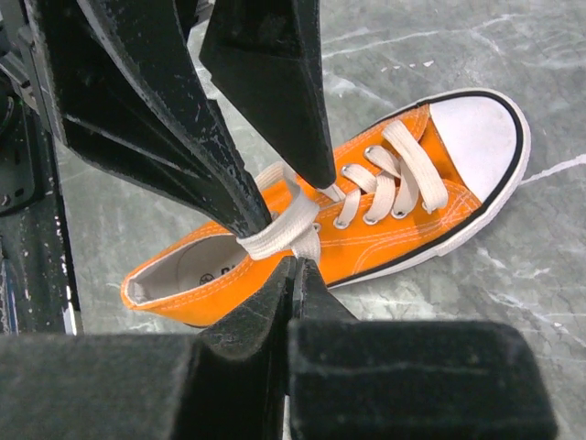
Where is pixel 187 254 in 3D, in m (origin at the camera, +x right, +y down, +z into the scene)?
(-0.064, 0.021, 0.244)

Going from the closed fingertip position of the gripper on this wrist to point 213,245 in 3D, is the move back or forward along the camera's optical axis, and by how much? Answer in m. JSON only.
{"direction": "forward", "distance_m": 0.094}

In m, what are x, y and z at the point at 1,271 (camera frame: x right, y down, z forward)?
(-0.258, 0.046, 0.363)

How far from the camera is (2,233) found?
372 mm

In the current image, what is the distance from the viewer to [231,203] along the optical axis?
13.8cm

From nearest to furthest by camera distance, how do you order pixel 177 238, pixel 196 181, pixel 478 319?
pixel 196 181 < pixel 478 319 < pixel 177 238

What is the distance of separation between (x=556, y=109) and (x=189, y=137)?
23.4 cm

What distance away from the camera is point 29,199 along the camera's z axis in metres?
0.359

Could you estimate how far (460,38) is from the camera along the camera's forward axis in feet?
0.865

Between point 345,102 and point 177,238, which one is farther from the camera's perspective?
point 177,238

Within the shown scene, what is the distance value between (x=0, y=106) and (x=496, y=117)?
41.2cm

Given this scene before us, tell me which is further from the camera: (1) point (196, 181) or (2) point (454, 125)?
(2) point (454, 125)

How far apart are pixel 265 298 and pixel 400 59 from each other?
0.763 ft

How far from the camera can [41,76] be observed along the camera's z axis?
11.2 cm

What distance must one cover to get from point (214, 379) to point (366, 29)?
299 mm

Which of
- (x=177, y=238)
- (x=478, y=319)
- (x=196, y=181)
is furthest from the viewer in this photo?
(x=177, y=238)

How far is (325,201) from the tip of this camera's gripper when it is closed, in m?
0.075

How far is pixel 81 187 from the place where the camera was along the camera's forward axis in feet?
1.167

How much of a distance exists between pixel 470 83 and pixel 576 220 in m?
0.108

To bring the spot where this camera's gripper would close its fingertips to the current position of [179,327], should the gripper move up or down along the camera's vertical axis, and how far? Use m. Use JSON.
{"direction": "down", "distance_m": 0.062}

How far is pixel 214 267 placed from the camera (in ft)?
0.833

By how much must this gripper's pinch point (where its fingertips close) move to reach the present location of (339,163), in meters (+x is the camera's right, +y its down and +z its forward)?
(0.025, -0.051, 0.083)

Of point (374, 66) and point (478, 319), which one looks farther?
point (374, 66)

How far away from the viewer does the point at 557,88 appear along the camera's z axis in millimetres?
238

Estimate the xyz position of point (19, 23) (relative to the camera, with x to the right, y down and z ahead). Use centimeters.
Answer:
(-7.3, -5.2, 10.9)

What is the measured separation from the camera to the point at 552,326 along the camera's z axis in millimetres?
219
